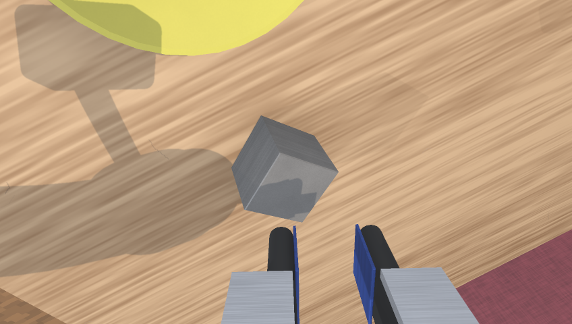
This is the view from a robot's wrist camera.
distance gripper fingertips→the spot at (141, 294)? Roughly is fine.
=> 21 cm
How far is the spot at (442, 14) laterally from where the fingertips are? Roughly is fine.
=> right 8 cm
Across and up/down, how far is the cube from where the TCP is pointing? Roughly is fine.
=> left 2 cm and up 1 cm
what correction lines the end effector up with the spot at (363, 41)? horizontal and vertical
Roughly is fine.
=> right 3 cm and up 8 cm
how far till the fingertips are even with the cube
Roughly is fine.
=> 6 cm
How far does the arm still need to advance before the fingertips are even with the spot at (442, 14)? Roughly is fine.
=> 12 cm
